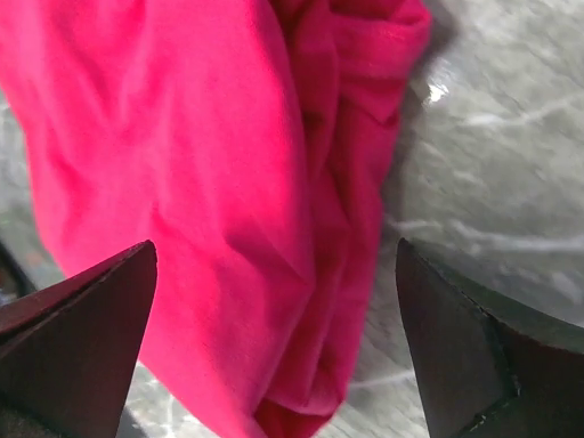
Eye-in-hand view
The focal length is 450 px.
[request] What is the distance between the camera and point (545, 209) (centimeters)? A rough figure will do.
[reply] 12 cm.
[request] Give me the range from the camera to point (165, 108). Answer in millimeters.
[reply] 154 mm.
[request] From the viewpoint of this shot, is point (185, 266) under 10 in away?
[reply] Yes.
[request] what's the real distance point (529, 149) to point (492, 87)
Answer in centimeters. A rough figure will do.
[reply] 2 cm.
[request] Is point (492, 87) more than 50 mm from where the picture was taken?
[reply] Yes.
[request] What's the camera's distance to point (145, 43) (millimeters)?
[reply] 152 mm.
